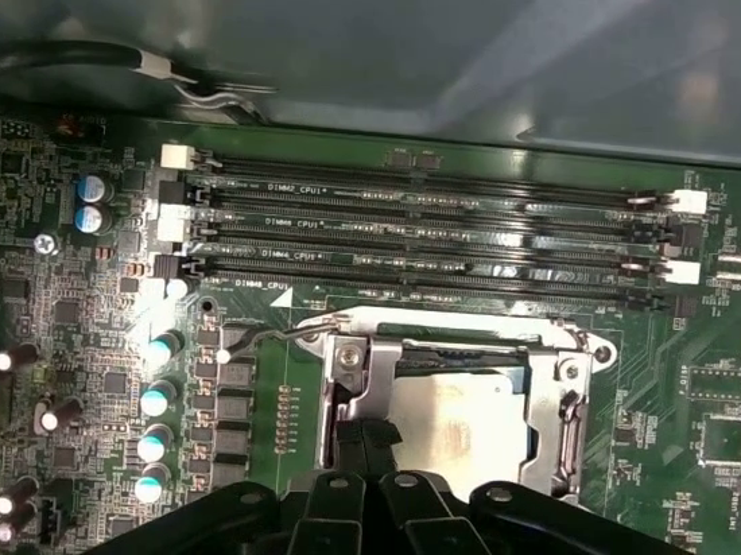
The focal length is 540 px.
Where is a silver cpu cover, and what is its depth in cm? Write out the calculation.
Location: (484, 396)
Endpoints: (322, 396), (585, 414)
Size in the image = √((585 − 322)² + (414 − 396)²) = 264 px
Real size ≈ 8.2 cm
Depth = focal length × real size / size in the image = 540 × 8.2 / 264 = 16.8 cm
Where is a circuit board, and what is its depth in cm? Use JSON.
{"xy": [672, 453], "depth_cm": 17.3}
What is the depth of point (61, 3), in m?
0.09
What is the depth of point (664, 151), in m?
0.16
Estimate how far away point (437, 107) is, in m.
0.14
